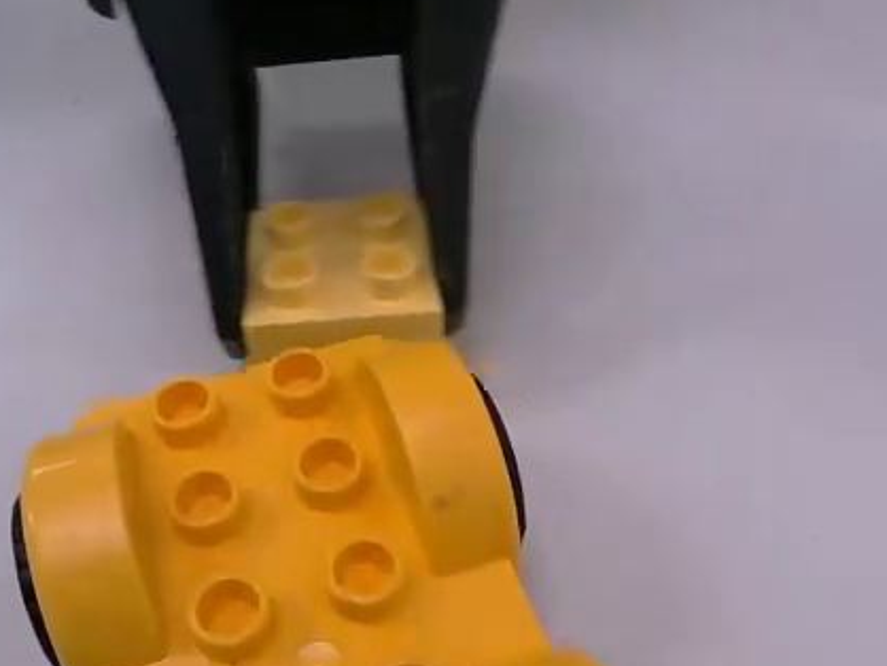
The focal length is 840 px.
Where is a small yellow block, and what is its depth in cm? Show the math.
Position in the image: (342, 270)
Endpoints: (247, 284), (431, 262)
Size in the image = √((431 − 247)² + (284 − 262)²) = 185 px
Real size ≈ 3.1 cm
Distance from the camera = focal length × real size ÷ size in the image = 840 × 3.1 ÷ 185 = 14.1 cm
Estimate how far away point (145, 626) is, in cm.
9.3
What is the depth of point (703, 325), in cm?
15.5
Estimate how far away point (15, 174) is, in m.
0.21
